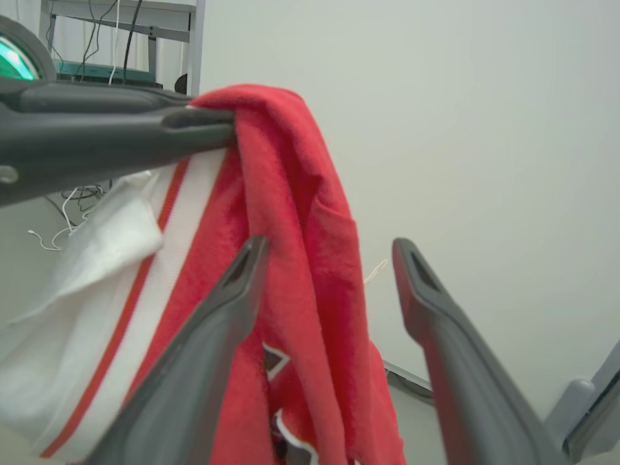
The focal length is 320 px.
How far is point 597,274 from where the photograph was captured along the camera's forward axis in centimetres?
47.6

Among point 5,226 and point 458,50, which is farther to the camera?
point 5,226

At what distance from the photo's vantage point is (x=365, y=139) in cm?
60.3

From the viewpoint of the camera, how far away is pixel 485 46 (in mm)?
466

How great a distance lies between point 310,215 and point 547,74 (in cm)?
54.6

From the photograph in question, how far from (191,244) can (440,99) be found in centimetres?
53.9

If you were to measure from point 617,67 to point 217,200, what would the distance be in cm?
59.1

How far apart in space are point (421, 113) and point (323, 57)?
0.715 ft

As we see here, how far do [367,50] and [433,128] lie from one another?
184mm

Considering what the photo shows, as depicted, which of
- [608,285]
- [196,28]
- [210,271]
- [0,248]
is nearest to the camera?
[210,271]

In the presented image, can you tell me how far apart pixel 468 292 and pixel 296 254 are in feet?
1.937

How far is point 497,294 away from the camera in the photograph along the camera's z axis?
564 mm

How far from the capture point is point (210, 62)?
0.725 meters

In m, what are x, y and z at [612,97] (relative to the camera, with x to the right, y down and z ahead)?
(0.435, -0.196, 0.406)

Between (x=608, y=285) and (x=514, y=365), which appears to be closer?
(x=608, y=285)

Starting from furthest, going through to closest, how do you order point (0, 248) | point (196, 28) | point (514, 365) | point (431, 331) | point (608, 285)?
point (0, 248)
point (196, 28)
point (514, 365)
point (608, 285)
point (431, 331)

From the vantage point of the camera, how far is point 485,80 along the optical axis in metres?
0.480

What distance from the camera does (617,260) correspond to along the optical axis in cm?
45.7

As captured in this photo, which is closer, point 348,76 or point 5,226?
point 348,76

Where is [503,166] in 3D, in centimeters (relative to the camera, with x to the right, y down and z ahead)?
(32.3, -11.0, 50.2)

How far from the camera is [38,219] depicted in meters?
1.190

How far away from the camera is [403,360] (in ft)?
2.308

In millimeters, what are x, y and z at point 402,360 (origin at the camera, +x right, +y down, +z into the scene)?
(208, 292, 705)
